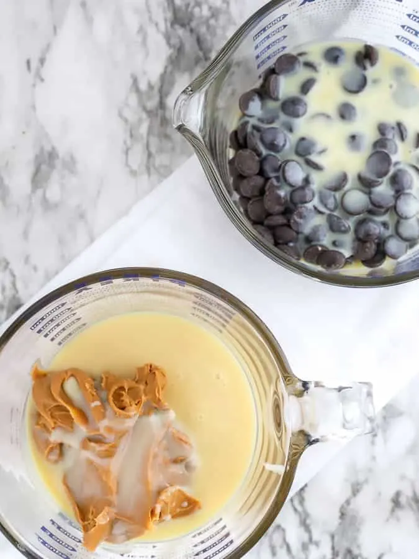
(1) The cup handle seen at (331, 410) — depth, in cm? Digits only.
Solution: 53.2
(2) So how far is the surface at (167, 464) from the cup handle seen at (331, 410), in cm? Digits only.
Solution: 10.6
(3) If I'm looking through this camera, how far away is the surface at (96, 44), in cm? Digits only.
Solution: 66.0
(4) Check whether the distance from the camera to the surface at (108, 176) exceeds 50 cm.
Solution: yes
